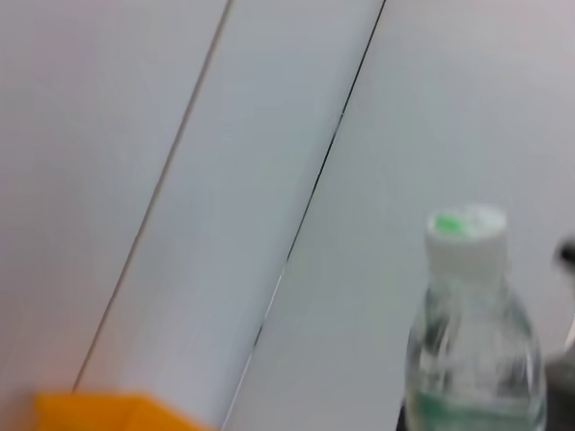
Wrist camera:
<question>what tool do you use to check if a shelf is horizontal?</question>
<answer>a spirit level</answer>
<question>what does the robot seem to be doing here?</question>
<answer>It seems to be handling or reaching for a bottle, though the photo doesn't make it certain.</answer>
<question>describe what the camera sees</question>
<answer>A clear plastic bottle with a white cap stands at the lower right, slightly blurry, with something dark beside it. Behind it are pale, plain panels with thin seams running diagonally. Part of an orange-yellow object shows at the bottom left.</answer>
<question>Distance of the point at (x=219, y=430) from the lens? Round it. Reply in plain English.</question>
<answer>89 cm from the camera.</answer>
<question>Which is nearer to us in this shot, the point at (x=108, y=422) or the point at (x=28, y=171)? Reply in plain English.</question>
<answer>The point at (x=28, y=171) is closer.</answer>
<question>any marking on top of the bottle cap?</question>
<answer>a green mark</answer>
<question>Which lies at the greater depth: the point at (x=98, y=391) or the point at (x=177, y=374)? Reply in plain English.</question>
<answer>I'd go with the point at (x=177, y=374).</answer>
